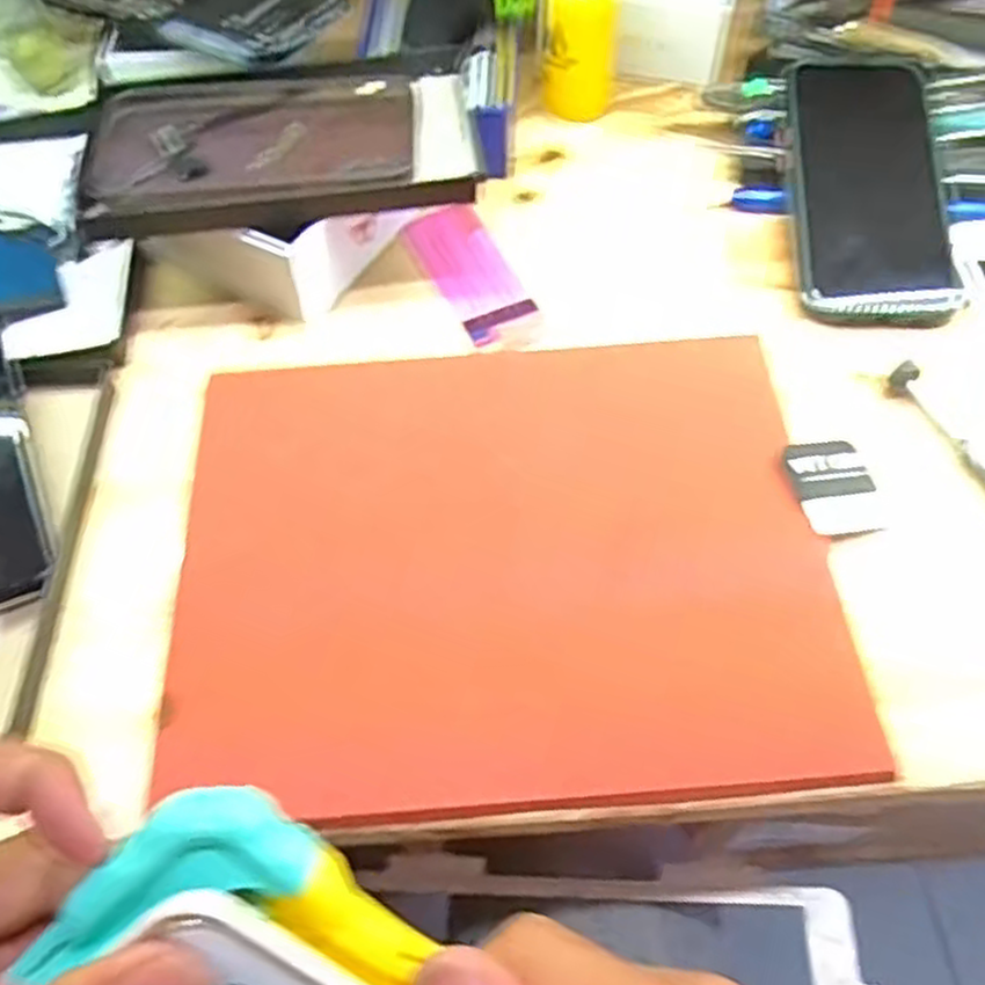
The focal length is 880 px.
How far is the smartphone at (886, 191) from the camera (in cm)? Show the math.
Edge pixels: (860, 60), (885, 323)
Physical size across the view ≈ 12.7 cm
Size in pixels = √((885 - 860)² + (323 - 60)²) = 264 px
Distance from the camera = focal length × physical size / size in pixels = 880 × 12.7 / 264 = 42.3 cm
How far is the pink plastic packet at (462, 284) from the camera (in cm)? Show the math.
Edge pixels: (420, 216), (502, 338)
Physical size across the view ≈ 7.2 cm
Size in pixels = √((502 - 420)² + (338 - 216)²) = 147 px
Distance from the camera = focal length × physical size / size in pixels = 880 × 7.2 / 147 = 43.1 cm
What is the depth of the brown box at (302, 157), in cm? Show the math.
Edge pixels: (79, 172), (474, 139)
Physical size across the view ≈ 18.1 cm
Size in pixels = √((474 - 79)² + (172 - 139)²) = 396 px
Distance from the camera = focal length × physical size / size in pixels = 880 × 18.1 / 396 = 40.2 cm
